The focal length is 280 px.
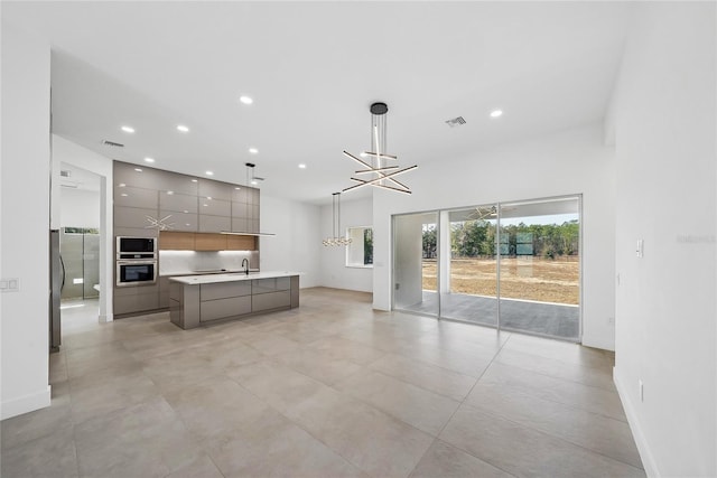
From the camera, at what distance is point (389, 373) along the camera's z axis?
3205mm

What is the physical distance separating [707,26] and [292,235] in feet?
32.6

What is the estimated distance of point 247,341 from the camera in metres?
4.30

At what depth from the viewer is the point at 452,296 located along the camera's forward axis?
5906 millimetres

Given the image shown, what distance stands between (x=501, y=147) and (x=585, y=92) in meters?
1.66

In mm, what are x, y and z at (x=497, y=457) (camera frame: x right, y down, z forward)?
(957, 1499, 1911)

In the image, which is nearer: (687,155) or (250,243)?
(687,155)

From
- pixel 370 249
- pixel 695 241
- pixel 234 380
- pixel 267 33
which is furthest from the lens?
pixel 370 249

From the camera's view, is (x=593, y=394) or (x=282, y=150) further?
(x=282, y=150)

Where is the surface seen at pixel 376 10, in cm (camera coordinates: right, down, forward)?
(15, -180, 220)

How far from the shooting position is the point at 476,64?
282cm

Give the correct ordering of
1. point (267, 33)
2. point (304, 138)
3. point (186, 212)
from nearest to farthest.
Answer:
point (267, 33)
point (304, 138)
point (186, 212)

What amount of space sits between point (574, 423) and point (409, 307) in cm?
429

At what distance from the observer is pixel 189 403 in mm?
2572

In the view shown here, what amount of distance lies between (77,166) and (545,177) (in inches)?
318

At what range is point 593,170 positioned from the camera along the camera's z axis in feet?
13.5

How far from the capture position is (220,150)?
5.29 metres

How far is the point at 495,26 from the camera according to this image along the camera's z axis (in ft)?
7.71

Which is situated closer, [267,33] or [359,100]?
[267,33]

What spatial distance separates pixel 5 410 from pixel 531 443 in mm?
4184

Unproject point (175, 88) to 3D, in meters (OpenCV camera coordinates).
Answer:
(-2.14, -1.75, 3.26)

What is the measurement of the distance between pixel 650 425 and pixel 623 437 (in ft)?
1.49

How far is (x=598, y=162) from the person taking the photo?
13.4ft
